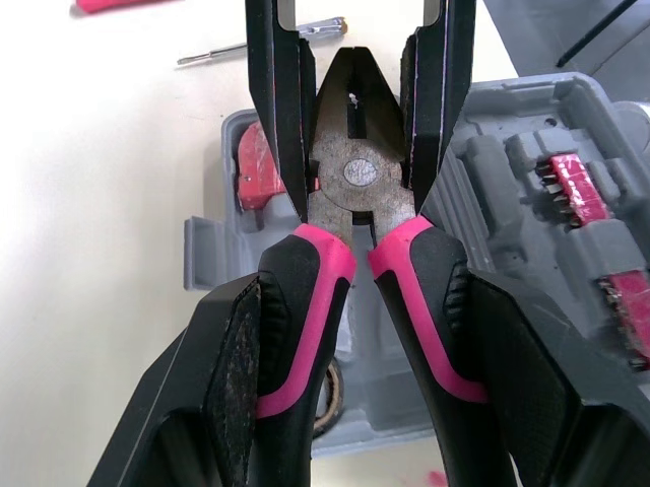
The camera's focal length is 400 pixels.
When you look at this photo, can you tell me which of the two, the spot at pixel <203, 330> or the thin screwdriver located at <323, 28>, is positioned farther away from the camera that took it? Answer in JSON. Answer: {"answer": "thin screwdriver located at <323, 28>"}
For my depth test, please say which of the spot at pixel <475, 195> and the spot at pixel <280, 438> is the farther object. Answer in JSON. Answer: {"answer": "spot at pixel <475, 195>"}
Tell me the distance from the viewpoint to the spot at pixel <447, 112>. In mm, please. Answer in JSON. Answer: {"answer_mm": 100}
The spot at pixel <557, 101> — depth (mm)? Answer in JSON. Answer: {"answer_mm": 254}
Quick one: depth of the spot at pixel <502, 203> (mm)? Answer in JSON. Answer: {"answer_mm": 220}
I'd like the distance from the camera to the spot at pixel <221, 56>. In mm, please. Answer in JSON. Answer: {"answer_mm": 296}
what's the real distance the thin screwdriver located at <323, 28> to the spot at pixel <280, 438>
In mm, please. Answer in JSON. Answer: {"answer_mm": 302}
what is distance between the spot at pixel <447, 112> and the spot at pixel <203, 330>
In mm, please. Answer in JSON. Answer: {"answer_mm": 77}
